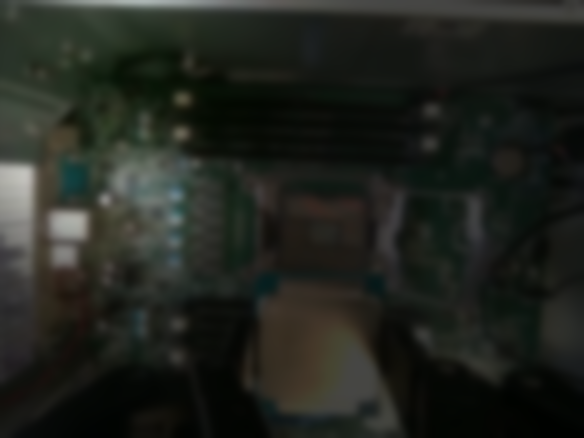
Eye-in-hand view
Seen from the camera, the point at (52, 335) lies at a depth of 26.3 cm.
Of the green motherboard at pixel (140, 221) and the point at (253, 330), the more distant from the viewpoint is the green motherboard at pixel (140, 221).
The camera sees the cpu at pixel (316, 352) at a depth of 14.1 cm.
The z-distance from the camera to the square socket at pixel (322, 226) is 28.0 cm.
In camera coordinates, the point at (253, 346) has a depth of 13.8 cm.
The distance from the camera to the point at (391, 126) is 27.6 cm.
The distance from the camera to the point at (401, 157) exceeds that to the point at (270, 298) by 13.9 cm.
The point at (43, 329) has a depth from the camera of 25.8 cm.
